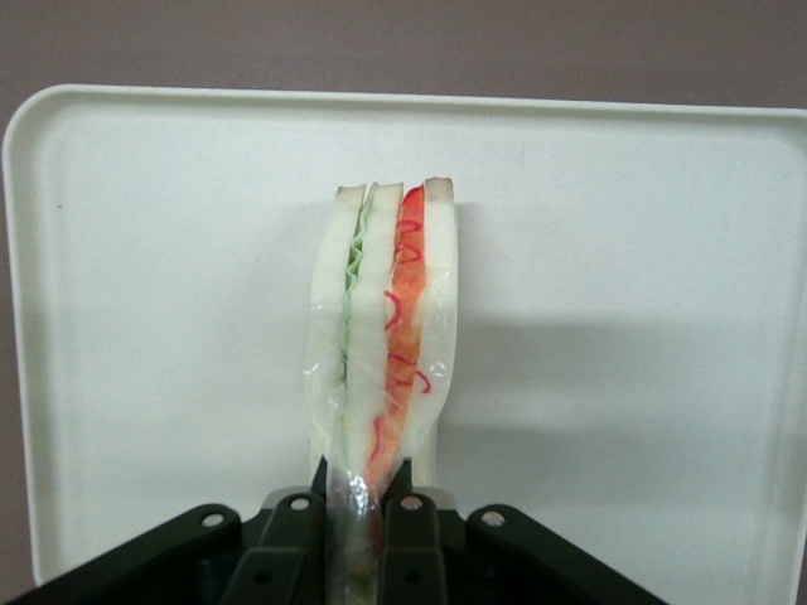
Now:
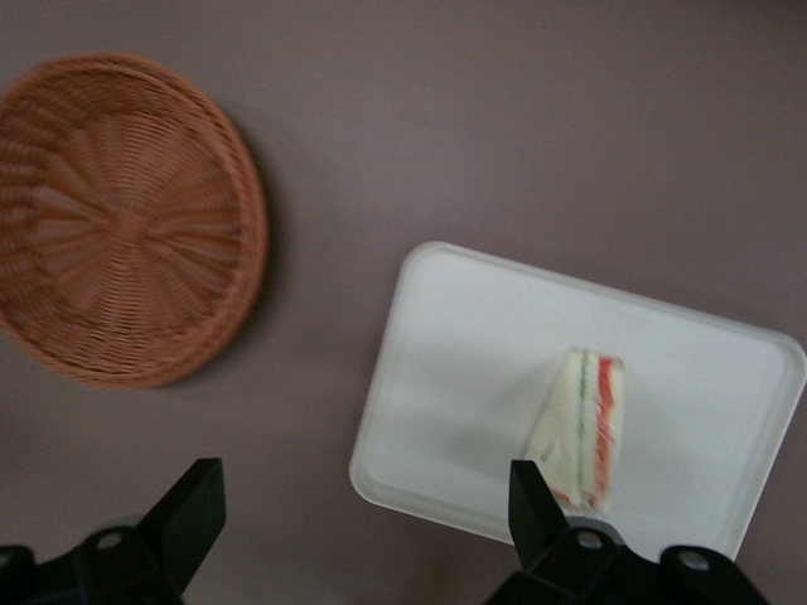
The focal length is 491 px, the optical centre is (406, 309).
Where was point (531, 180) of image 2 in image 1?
out of view
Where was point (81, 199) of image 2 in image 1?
out of view
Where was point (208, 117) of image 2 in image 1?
out of view
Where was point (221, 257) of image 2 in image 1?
out of view
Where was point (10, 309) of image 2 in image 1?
out of view
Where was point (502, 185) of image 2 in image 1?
out of view
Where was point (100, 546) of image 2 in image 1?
on the gripper
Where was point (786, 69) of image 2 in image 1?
out of view
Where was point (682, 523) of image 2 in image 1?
[679, 534]
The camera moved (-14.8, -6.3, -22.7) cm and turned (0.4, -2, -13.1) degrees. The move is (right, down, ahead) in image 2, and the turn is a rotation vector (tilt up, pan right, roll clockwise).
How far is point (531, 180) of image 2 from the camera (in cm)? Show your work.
Same point in image 1: out of view, so can't triangulate
Estimated depth: about 44.4 cm
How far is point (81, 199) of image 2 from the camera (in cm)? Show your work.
Same point in image 1: out of view, so can't triangulate
Estimated depth: about 47.3 cm
